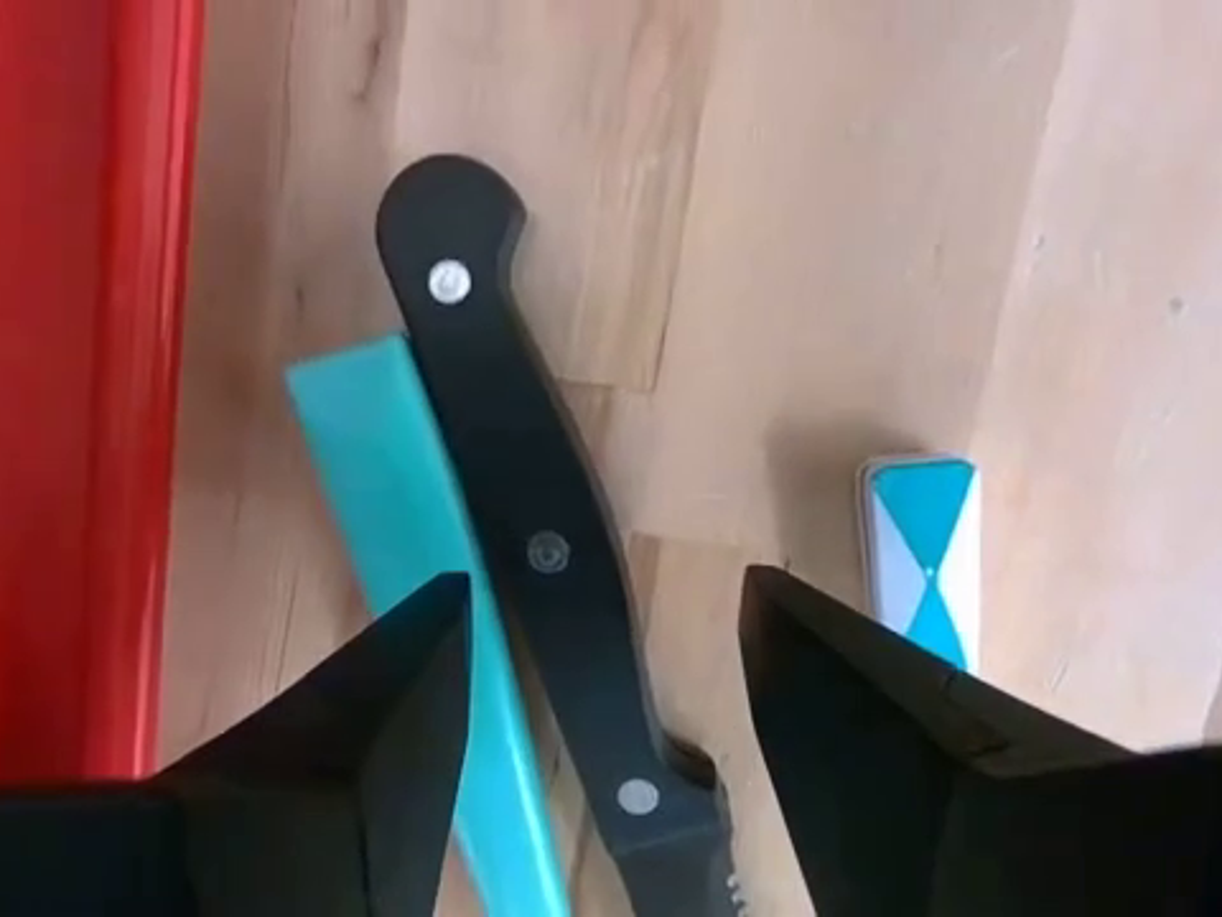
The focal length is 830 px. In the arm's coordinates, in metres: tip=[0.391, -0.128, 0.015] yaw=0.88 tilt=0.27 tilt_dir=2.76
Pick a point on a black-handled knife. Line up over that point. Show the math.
Black-handled knife: at (533, 546)
Going straight down, the gripper lands at: (602, 584)
Offset right in the picture ≈ -0.010 m
Offset up in the picture ≈ 0.006 m
Picture right, in the arm's axes = (cos(yaw), sin(yaw)) = (cos(0.88), sin(0.88)) = (0.637, 0.771)
Picture up, in the arm's axes = (-sin(yaw), cos(yaw)) = (-0.771, 0.637)
Move = offset right × picture right + offset up × picture up = -0.010 × (0.637, 0.771) + 0.006 × (-0.771, 0.637) = (-0.011, -0.004) m
New position = tip + move = (0.391, -0.128) + (-0.011, -0.004) = (0.380, -0.132) m
Length of the move = √((-0.011)² + (-0.004)²) = 0.012 m
Already lined up (within 0.02 m)? 0.012 < 0.02, so yes
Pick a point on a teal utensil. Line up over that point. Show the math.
Teal utensil: at (421, 546)
Going straight down, the gripper lands at: (602, 584)
Offset right in the picture ≈ -0.026 m
Offset up in the picture ≈ 0.005 m
Picture right, in the arm's axes = (cos(yaw), sin(yaw)) = (cos(0.88), sin(0.88)) = (0.637, 0.771)
Picture up, in the arm's axes = (-sin(yaw), cos(yaw)) = (-0.771, 0.637)
Move = offset right × picture right + offset up × picture up = -0.026 × (0.637, 0.771) + 0.005 × (-0.771, 0.637) = (-0.020, -0.017) m
New position = tip + move = (0.391, -0.128) + (-0.020, -0.017) = (0.371, -0.145) m
Length of the move = √((-0.020)² + (-0.017)²) = 0.026 m
Already lined up (within 0.02 m)? 0.026 ≥ 0.02, so no
